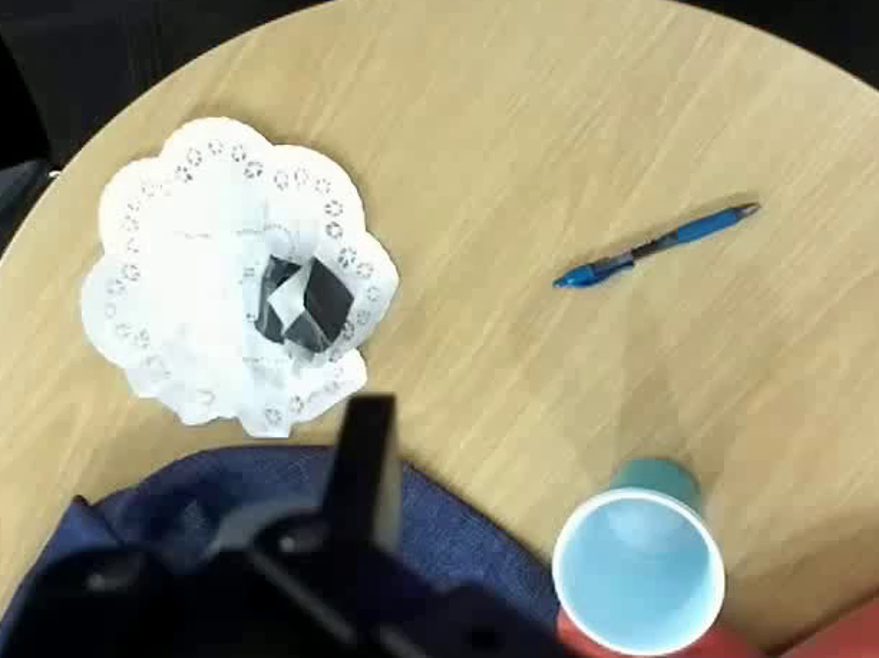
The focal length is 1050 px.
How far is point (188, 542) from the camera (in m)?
0.711
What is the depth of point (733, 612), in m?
0.725
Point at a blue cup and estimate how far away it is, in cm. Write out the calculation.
Location: (640, 571)
Edge pixels: (556, 590), (711, 536)
Apparent size = √((711 − 556)² + (590 − 536)²) = 164 px
Physical size ≈ 10.6 cm
Distance = focal length × physical size ÷ apparent size = 1050 × 10.6 ÷ 164 = 67.9 cm
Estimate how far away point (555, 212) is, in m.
0.704
